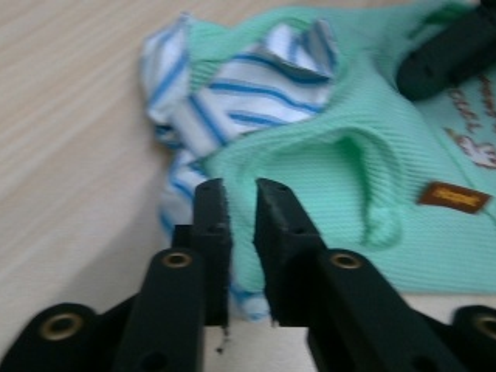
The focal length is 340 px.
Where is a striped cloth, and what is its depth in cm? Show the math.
Location: (267, 90)
Endpoints: (156, 128), (323, 105)
Size in the image = sqrt((323 - 156)**2 + (128 - 105)**2) = 169 px
Actual size ~ 7.2 cm
Distance = focal length * actual size / size in the image = 340 * 7.2 / 169 = 14.5 cm
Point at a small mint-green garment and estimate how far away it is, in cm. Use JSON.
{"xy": [357, 158], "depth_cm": 15.1}
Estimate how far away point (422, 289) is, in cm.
14.4
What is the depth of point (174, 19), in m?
0.191
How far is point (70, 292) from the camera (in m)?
0.127
